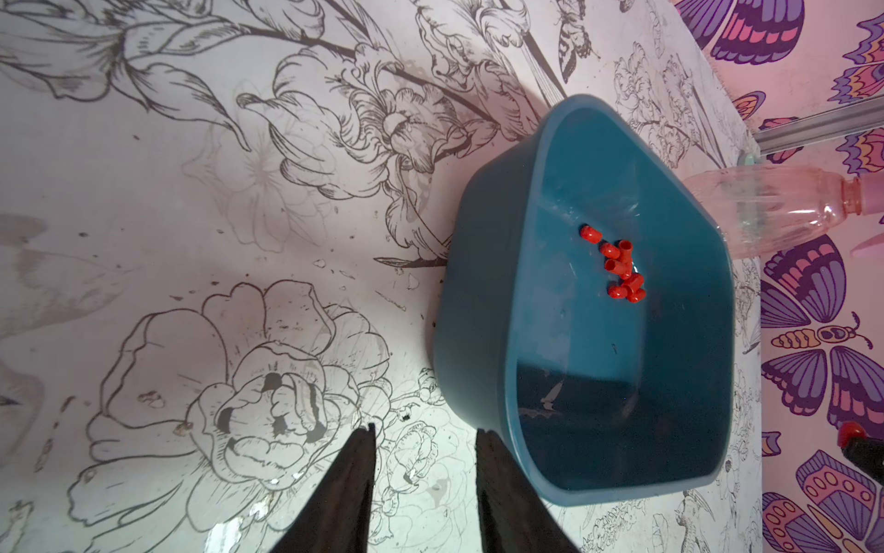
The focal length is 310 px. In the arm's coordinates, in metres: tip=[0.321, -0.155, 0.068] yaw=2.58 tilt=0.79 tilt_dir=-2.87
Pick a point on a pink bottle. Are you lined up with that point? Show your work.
Pink bottle: at (775, 206)
Where the gripper would land if lowered straight down: (356, 398)
Gap right in the image ≈ 0.341 m
Gap up in the image ≈ 0.115 m
Image right, in the arm's axes = (cos(yaw), sin(yaw)) = (cos(2.58), sin(2.58)) = (-0.846, 0.533)
Image up, in the arm's axes = (-sin(yaw), cos(yaw)) = (-0.533, -0.846)
Move = gap right · image right + gap up · image up = 0.341 · (-0.846, 0.533) + 0.115 · (-0.533, -0.846) = (-0.350, 0.084) m
Target = tip + move = (0.321, -0.155) + (-0.350, 0.084) = (-0.029, -0.071) m
Length of the move = √((-0.350)² + 0.084²) = 0.360 m
Lined up (within 0.02 m)? 0.360 ≥ 0.02, so no
